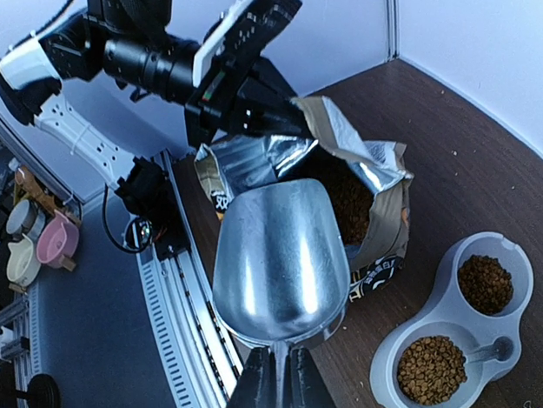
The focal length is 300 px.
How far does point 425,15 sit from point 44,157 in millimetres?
1017

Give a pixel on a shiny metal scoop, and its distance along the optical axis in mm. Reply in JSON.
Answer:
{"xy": [281, 264], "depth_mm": 120}

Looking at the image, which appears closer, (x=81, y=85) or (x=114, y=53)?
(x=114, y=53)

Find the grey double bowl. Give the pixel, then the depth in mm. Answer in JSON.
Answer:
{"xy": [515, 316], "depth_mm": 276}

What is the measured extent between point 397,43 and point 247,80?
0.766 m

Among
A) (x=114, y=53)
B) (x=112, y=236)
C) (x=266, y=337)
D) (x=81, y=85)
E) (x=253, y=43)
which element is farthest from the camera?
(x=112, y=236)

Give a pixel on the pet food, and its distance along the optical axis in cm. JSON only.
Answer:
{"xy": [430, 369], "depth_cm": 29.2}

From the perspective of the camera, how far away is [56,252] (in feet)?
1.750

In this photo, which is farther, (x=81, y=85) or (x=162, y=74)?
(x=81, y=85)

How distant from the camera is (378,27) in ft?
2.307

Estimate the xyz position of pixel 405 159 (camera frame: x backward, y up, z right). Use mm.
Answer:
(-527, 86, 259)

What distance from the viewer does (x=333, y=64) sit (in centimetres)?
73.5

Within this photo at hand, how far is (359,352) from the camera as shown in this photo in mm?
362

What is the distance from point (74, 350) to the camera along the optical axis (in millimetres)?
449

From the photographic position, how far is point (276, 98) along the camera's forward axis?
0.712 ft

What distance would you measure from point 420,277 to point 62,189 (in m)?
0.814

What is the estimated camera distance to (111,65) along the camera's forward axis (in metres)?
0.214

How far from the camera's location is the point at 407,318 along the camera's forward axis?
370mm

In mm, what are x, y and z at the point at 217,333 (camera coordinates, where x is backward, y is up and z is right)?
(-427, -202, -85)

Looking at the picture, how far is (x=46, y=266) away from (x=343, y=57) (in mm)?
971
